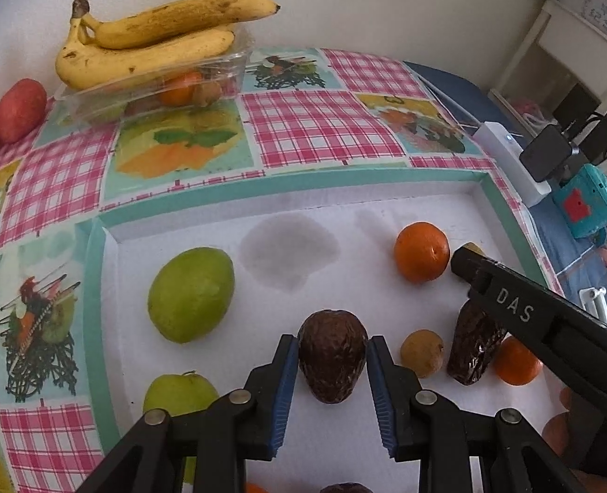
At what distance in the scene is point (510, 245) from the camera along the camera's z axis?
0.609 ft

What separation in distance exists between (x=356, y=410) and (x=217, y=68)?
0.254 metres

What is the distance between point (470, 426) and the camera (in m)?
0.056

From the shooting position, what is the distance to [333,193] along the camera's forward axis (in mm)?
179

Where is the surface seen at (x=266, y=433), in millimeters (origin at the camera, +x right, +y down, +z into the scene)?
(-10, 46, 60)

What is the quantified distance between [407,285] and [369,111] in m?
0.186

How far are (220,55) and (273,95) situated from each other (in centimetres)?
6.9

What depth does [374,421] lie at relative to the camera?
4.93 inches

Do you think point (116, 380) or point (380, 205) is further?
point (380, 205)

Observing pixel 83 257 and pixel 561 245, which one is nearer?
pixel 83 257

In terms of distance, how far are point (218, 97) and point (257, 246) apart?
0.514 ft

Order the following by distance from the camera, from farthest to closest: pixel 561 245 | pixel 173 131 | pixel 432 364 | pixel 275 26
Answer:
pixel 275 26, pixel 561 245, pixel 173 131, pixel 432 364

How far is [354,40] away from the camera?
1.089ft

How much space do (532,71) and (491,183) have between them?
1.577ft

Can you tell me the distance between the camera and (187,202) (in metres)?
0.148

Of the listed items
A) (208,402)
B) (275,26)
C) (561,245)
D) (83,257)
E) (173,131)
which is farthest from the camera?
(275,26)

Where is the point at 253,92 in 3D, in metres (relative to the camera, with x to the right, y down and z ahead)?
(-0.052, -0.153, 0.253)

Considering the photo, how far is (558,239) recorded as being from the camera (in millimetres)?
227

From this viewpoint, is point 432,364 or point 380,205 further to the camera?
point 380,205

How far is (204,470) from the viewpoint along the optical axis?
44mm

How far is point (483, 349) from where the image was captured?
12.8 centimetres

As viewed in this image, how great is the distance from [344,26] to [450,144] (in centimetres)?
23.3

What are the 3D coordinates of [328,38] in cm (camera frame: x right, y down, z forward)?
(2.7, -29.2, 32.1)
